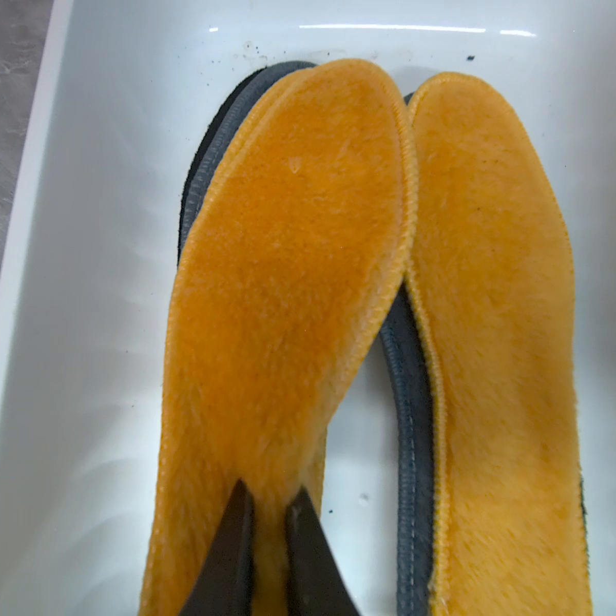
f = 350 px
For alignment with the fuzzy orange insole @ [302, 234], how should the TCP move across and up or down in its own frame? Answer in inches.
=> right: 0.4 inches, up: 2.2 inches
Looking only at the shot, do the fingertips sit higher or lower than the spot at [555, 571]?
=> higher
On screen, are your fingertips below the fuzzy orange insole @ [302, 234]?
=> yes
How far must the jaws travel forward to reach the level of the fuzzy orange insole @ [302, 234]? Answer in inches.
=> 1.8 inches
